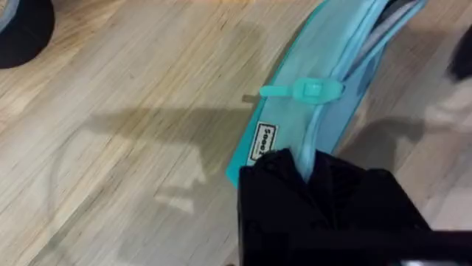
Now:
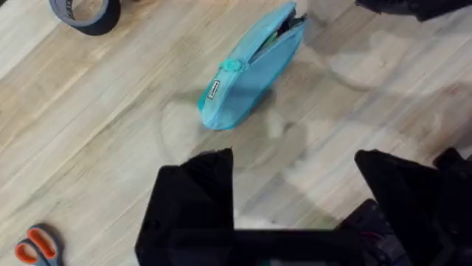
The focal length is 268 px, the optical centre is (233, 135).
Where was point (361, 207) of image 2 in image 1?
out of view
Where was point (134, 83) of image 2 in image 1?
[97, 149]
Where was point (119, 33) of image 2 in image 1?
[58, 57]
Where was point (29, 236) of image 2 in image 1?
out of view
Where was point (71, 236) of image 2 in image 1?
out of view
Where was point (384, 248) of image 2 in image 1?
out of view
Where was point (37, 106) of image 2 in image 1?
out of view
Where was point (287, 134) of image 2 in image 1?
hidden
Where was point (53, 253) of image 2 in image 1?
out of view
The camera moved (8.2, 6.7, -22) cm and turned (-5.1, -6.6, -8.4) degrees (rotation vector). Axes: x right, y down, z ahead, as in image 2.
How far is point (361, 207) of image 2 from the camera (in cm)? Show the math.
Match in image 1: out of view, so can't triangulate
Estimated depth ≈ 50.2 cm
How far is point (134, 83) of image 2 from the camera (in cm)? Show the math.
Match in image 1: (97, 149)
Lens distortion: small
Without the rotation = (97, 149) rotated by (5.1, 6.6, 8.4) degrees = (135, 108)
Shift in y = 108 − 83 = 25 px
Pixels from centre = 108 − 135 = -27 px
Depth = (focal length × move down − pixels from centre × move ahead) / shift = (268 × 6.7 − (-27) × (-22)) / 25 = (1795.6 − 594) / 25 = 1201.6 / 25 = 48.1 cm
